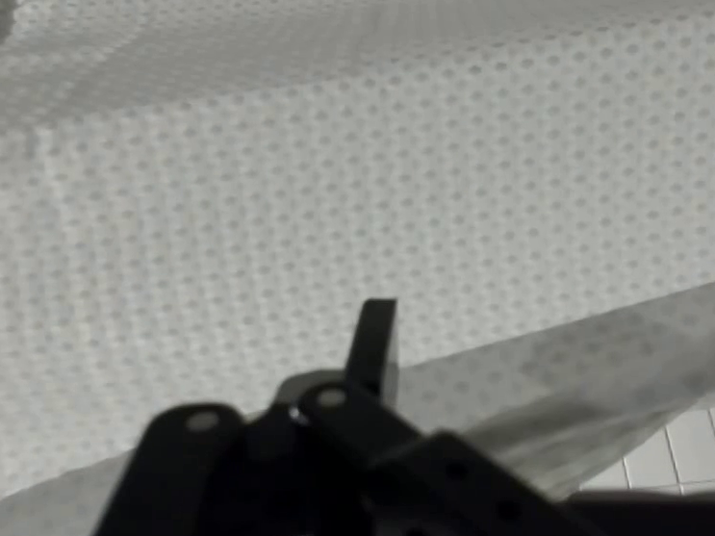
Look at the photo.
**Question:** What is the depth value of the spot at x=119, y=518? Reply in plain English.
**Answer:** The spot at x=119, y=518 is at a depth of 9.2 cm.

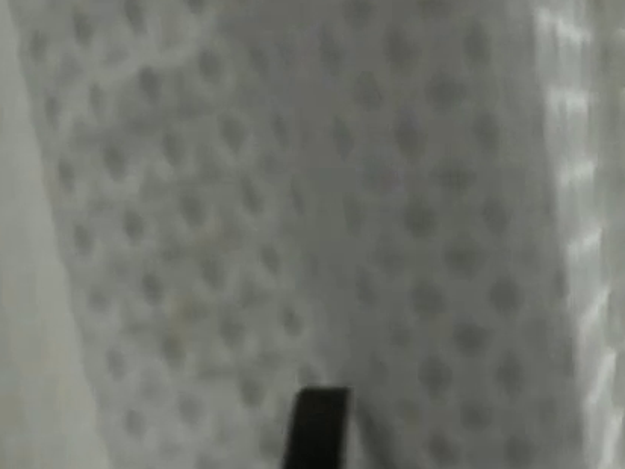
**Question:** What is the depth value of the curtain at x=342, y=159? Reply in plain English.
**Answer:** The curtain at x=342, y=159 is at a depth of 14.2 cm.

